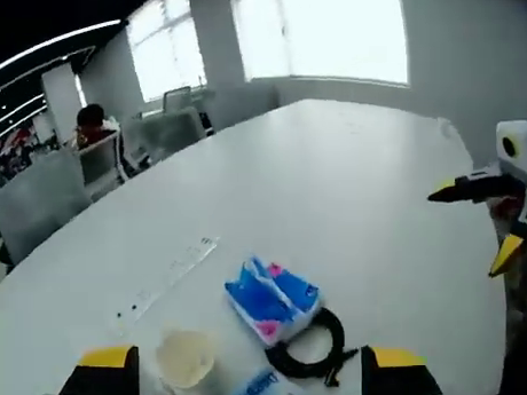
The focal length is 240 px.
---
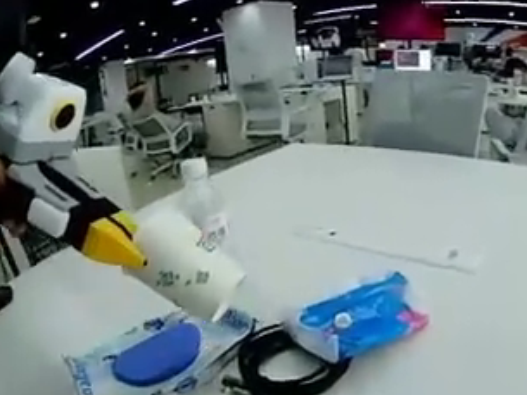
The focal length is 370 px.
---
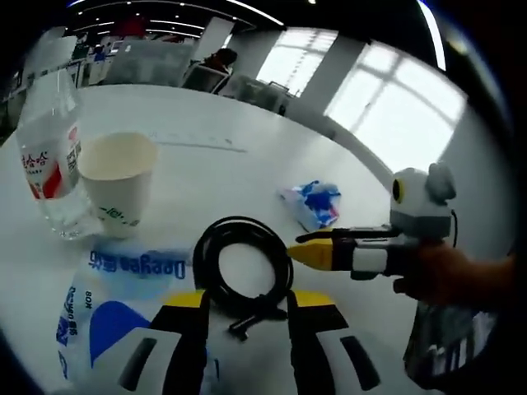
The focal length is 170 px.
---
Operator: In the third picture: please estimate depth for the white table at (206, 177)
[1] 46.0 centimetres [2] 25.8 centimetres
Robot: [2]
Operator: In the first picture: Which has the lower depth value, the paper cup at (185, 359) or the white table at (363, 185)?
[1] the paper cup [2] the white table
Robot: [1]
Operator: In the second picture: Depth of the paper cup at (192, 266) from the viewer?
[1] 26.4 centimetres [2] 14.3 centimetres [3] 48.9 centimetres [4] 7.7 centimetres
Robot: [1]
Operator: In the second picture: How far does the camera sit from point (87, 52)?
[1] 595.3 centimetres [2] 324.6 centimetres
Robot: [1]
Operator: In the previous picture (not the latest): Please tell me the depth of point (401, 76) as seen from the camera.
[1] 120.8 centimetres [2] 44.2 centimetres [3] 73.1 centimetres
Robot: [1]
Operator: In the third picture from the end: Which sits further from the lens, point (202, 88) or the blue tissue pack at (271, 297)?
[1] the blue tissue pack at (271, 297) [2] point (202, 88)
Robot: [2]
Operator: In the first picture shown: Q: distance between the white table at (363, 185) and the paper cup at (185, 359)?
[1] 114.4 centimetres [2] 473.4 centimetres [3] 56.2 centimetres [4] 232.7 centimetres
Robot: [3]
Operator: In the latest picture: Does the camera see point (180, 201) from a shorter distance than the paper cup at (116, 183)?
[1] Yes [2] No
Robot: [2]
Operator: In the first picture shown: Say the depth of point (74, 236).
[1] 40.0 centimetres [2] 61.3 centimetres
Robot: [2]
